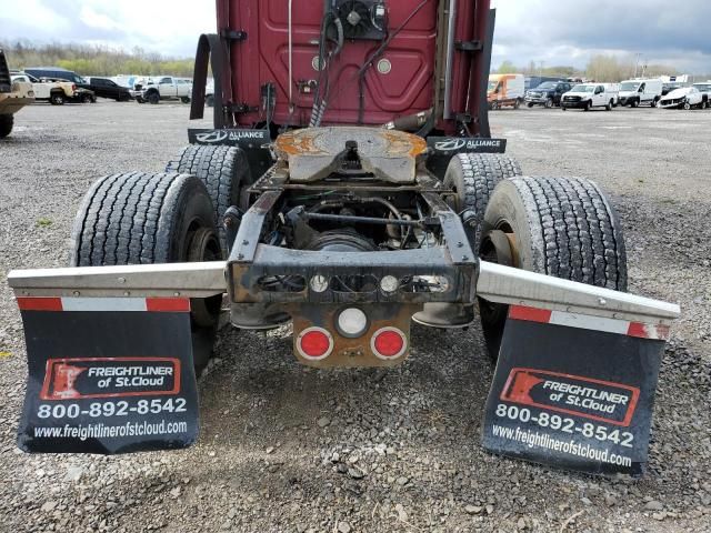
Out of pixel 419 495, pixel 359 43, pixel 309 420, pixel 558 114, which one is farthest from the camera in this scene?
pixel 558 114

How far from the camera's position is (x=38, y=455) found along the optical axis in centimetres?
232

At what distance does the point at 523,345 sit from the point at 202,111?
3.99m

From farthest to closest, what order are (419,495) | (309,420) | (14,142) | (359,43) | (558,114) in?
1. (558,114)
2. (14,142)
3. (359,43)
4. (309,420)
5. (419,495)

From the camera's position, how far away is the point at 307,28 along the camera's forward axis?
4.73 m

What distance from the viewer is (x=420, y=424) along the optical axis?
2.56 m

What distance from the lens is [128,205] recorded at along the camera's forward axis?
98.6 inches

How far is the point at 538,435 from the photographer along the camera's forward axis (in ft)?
7.14

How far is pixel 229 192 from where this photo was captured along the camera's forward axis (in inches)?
157

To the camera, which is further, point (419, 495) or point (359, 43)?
point (359, 43)

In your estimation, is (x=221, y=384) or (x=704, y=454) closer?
(x=704, y=454)

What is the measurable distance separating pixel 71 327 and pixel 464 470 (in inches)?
64.0

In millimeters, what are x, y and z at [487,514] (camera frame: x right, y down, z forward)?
(477, 899, 2049)

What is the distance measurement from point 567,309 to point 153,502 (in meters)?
1.67

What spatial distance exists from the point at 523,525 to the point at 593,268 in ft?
3.56

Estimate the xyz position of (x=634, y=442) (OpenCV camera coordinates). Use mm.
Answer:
(1055, 665, 2137)

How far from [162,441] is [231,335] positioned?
1190mm

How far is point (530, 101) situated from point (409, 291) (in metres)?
38.2

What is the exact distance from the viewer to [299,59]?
190 inches

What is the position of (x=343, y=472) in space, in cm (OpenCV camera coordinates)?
(-5, 82, 225)

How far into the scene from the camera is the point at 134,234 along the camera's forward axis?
8.00ft

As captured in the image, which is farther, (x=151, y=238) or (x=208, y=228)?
(x=208, y=228)

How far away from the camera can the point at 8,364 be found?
2.98m
